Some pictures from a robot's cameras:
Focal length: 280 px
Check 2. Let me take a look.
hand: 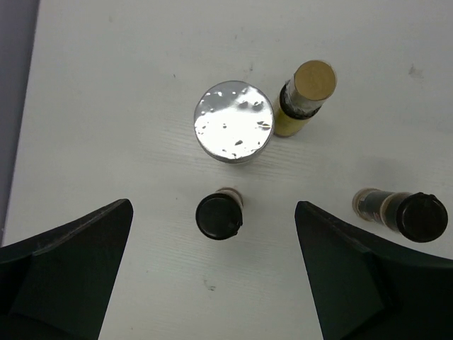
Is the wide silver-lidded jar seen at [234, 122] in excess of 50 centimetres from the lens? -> Nope
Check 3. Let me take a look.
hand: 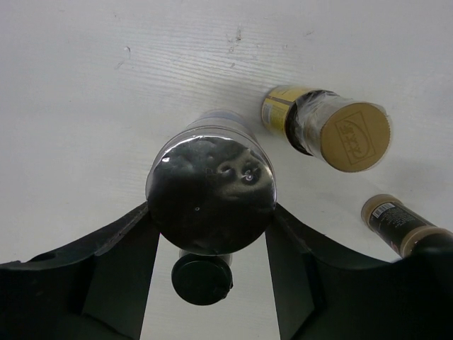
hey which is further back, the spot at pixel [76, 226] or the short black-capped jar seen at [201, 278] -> The spot at pixel [76, 226]
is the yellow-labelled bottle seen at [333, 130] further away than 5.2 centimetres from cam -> Yep
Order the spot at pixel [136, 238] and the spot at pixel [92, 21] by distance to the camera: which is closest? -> The spot at pixel [136, 238]
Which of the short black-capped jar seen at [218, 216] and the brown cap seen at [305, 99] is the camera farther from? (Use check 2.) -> The short black-capped jar
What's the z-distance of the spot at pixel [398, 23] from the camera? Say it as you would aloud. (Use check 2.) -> Thirty-two centimetres
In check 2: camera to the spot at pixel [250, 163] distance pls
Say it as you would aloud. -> Thirty-four centimetres
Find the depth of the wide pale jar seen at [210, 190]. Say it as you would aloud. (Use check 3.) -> Twelve centimetres
